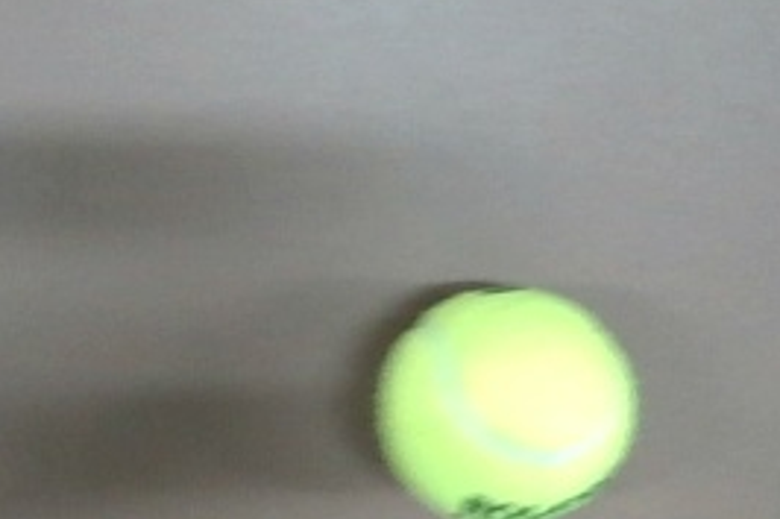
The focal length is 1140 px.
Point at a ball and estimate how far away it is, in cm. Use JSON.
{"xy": [505, 411], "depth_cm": 29.6}
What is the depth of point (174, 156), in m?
0.333
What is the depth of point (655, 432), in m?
0.358
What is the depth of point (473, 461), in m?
0.298
